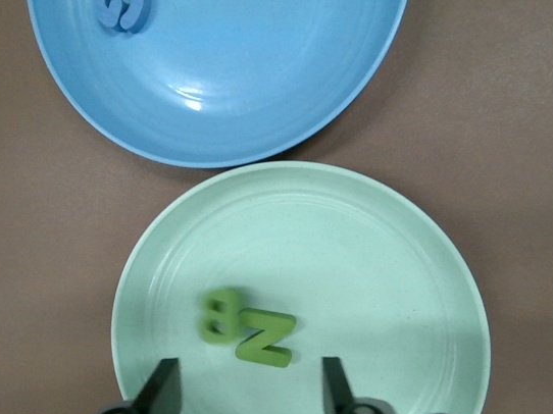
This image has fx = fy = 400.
Estimate the vertical offset, in the end effector's frame, from the end-effector axis to the green plate located at (320, 246). [millimeters] Reply in plain English.
Answer:
In the wrist camera image, the vertical offset of the green plate located at (320, 246) from the gripper's pointing line is 44 mm up.
Find how much the blue plate located at (223, 74) is above or below the end effector axis, per the wrist camera. [millimeters] Reply in plain English.
Answer:
In the gripper frame, the vertical correction needed to align with the blue plate located at (223, 74) is 139 mm up.
is the green plate located at (320, 246) left of the jaws
Answer:
Nope
how far ahead of the gripper tips is the green plate located at (320, 246) along its axis
[millimeters] Reply in plain English.
Answer:
The green plate located at (320, 246) lies ahead of the gripper tips, along the gripper axis, by 60 mm.
Is the blue plate located at (223, 74) rightward of where the gripper currently is?
Answer:
Nope
